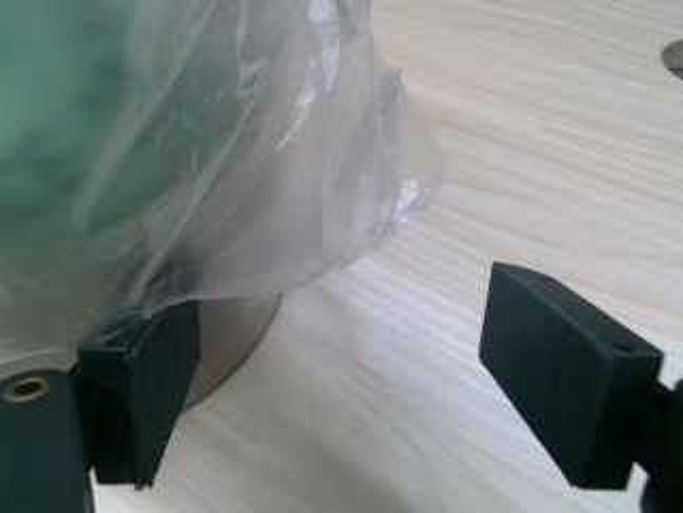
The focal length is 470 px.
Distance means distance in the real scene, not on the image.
What's the straight distance from the spot at (x=455, y=304) over to the spot at (x=436, y=163)? Tell me briefly.

Straight-line distance, the spot at (x=455, y=304) to the spot at (x=436, y=163): 7.2cm.

What depth does the camera see the spot at (x=502, y=159) at? Tell me briefly.

The camera is separated from the spot at (x=502, y=159) by 22.3cm.

What distance separates the spot at (x=212, y=441) from the camera? Use a full sentence.

Along the camera's viewing axis, the spot at (x=212, y=441) is 14.7cm out.

